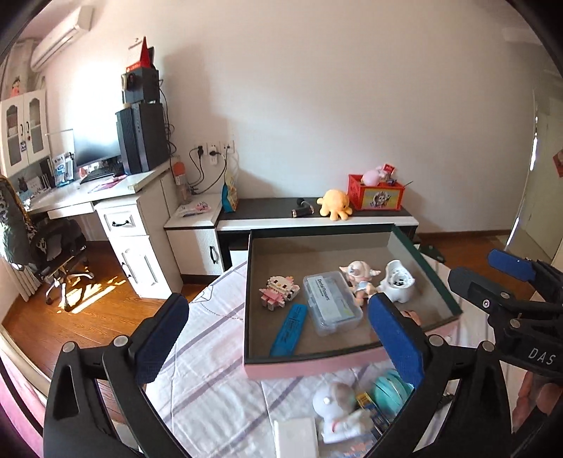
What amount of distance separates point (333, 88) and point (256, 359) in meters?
1.365

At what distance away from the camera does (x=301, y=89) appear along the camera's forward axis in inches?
41.92

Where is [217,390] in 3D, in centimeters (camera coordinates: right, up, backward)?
(-6.5, -17.7, -18.8)

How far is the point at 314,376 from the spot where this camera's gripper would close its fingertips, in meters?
0.156

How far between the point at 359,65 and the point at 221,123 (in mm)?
940

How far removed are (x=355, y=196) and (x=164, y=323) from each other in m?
1.314

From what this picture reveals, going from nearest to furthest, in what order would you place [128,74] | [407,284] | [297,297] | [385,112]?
1. [407,284]
2. [297,297]
3. [128,74]
4. [385,112]

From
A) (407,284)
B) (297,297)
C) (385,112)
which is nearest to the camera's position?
(407,284)

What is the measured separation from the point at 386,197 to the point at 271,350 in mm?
1234

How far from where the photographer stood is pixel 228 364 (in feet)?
0.717

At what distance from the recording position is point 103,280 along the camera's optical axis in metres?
1.249

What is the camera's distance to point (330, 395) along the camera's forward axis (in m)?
0.154

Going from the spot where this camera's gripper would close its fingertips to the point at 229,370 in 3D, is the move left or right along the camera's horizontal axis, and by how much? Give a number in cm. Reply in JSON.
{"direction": "left", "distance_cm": 5.5}

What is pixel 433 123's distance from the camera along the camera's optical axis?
113.0 centimetres

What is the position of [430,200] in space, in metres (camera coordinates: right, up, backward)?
(1.268, 0.258, -1.441)

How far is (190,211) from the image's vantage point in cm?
114.4

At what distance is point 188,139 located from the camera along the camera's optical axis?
1182 millimetres

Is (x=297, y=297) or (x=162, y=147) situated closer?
(x=297, y=297)

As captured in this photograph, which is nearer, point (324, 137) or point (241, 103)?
point (241, 103)

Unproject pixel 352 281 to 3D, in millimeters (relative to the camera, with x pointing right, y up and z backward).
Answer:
(113, -73, -302)

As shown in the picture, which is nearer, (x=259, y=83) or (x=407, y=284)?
(x=407, y=284)

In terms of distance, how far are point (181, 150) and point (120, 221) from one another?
0.609m

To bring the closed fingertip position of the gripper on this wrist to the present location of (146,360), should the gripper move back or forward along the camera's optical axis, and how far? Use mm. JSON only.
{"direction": "back", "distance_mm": 69}

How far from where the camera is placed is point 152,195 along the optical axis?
3.094ft

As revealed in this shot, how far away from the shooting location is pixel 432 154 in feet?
4.094

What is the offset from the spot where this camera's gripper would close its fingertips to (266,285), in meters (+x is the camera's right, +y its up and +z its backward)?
(-0.015, -0.048, -0.197)

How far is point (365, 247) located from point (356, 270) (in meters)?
0.119
